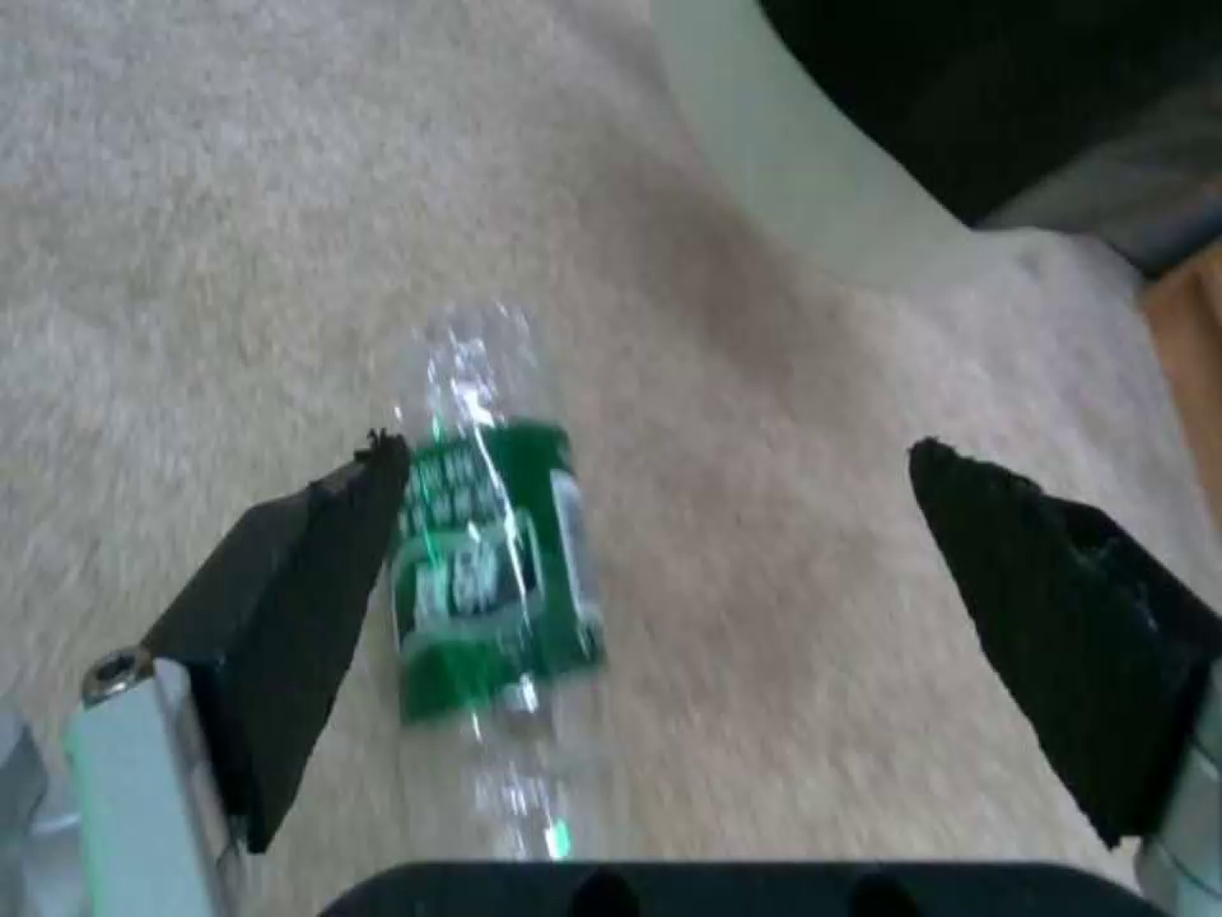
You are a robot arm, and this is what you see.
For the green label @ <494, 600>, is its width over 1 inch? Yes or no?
Yes
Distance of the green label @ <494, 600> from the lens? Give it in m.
Approximately 0.16 meters
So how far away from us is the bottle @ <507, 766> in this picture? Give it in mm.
Approximately 160 millimeters
